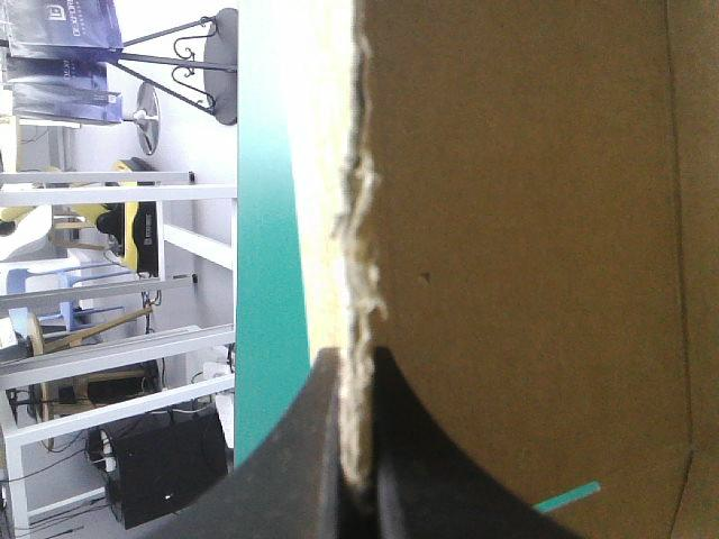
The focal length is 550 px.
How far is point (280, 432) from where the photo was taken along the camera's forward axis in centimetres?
8.3

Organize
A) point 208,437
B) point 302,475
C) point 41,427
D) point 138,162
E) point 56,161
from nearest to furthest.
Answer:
point 302,475, point 41,427, point 208,437, point 138,162, point 56,161

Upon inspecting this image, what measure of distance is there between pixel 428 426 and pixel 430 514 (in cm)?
2.3

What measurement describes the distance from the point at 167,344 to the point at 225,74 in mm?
1244

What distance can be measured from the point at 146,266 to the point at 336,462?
11.257 feet

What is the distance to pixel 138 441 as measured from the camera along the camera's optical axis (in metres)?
2.111

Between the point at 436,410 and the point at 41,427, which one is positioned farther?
the point at 41,427

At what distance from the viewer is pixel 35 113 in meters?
2.116

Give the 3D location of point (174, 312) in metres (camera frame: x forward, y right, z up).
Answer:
(3.416, -1.105, -0.435)

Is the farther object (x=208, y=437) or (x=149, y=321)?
(x=149, y=321)

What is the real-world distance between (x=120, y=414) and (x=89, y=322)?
191.0 centimetres

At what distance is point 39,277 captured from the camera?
359.1cm

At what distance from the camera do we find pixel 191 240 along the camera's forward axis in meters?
2.737

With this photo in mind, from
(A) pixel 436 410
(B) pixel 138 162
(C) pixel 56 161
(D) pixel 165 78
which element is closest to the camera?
(A) pixel 436 410

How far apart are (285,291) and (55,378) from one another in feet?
5.222

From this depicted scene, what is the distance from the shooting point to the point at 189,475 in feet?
7.243

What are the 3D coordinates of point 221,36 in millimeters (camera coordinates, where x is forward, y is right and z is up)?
(2532, -603, 932)

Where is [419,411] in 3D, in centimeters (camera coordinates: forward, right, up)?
(8.9, 1.0, -2.7)

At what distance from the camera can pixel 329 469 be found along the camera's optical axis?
0.242 feet

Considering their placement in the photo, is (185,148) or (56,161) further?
(56,161)

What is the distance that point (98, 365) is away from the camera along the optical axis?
6.197ft

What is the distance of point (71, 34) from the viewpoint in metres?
2.088

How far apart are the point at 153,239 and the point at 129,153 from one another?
2.953ft
